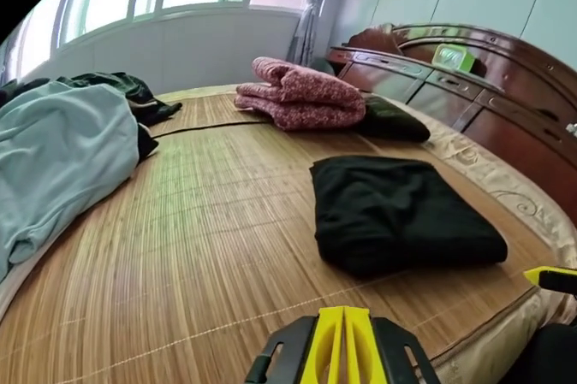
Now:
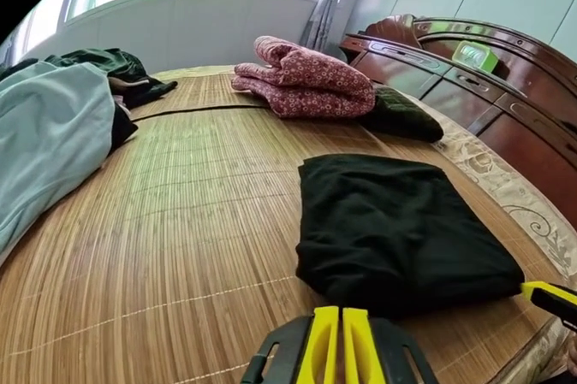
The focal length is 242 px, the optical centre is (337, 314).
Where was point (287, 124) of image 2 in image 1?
[291, 136]
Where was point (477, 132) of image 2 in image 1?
[461, 129]
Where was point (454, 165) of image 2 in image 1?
[442, 161]
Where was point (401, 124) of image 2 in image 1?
[391, 129]
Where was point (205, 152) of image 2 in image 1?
[226, 162]
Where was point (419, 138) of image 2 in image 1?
[409, 139]
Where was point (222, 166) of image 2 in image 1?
[244, 172]
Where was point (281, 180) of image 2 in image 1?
[296, 181]
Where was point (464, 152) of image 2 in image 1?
[451, 148]
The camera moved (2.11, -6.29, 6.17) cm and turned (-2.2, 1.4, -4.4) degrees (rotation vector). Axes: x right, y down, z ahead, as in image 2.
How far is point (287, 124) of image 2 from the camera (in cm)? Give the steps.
In image 1: (291, 136)
Lens distortion: too large to triangulate
Estimated depth ≈ 48.5 cm
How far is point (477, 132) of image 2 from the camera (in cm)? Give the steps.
In image 1: (461, 129)
Lens distortion: too large to triangulate
Estimated depth ≈ 71.1 cm
